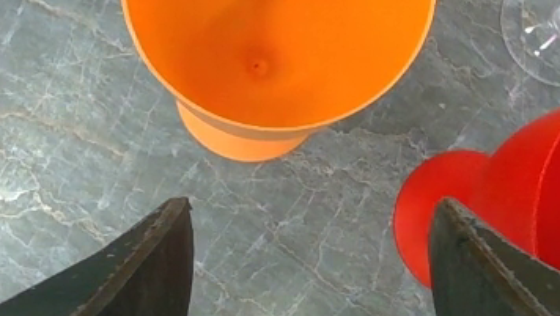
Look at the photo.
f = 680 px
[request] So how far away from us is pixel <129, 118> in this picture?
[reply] About 0.334 m
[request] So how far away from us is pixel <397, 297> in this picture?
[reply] About 0.338 m
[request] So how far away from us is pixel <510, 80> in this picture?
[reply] About 0.352 m
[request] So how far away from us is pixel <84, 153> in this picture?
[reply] About 0.331 m
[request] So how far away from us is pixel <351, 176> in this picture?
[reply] About 0.341 m
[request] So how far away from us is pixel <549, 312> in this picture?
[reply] About 0.083 m
